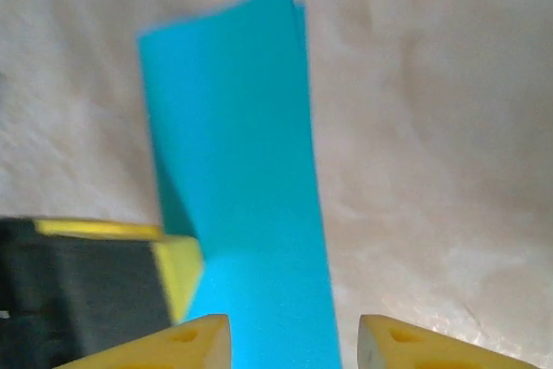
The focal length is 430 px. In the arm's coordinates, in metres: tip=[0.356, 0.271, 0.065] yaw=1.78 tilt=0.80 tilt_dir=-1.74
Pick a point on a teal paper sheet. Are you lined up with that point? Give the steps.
Teal paper sheet: at (224, 73)
Where the gripper would land if it went straight down: (417, 263)
Gap right in the picture ≈ -0.090 m
Gap up in the picture ≈ 0.062 m
Picture right, in the arm's axes = (cos(yaw), sin(yaw)) = (cos(1.78), sin(1.78)) = (-0.208, 0.978)
Picture up, in the arm's axes = (-sin(yaw), cos(yaw)) = (-0.978, -0.208)
Move = gap right * picture right + gap up * picture up = -0.090 * (-0.208, 0.978) + 0.062 * (-0.978, -0.208) = (-0.042, -0.101) m
New position = tip + move = (0.356, 0.271) + (-0.042, -0.101) = (0.314, 0.170) m
Distance to move = sqrt((-0.042)^2 + (-0.101)^2) = 0.109 m
Lined up (within 0.02 m)? 0.109 >= 0.02, so no
